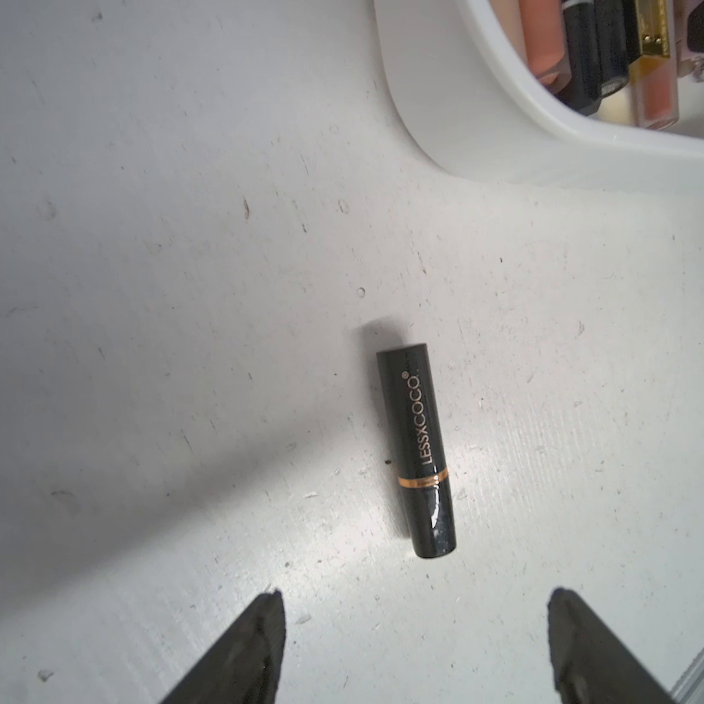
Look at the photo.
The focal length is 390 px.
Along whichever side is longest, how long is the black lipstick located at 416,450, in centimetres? Approx. 7.9 centimetres.
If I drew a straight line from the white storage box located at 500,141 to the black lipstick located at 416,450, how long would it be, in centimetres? Approx. 10.4 centimetres.
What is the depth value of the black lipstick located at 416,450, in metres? Approx. 0.150 metres.
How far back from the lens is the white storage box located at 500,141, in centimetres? Approx. 12.8 centimetres.
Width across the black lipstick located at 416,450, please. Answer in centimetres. Approx. 2.0 centimetres.
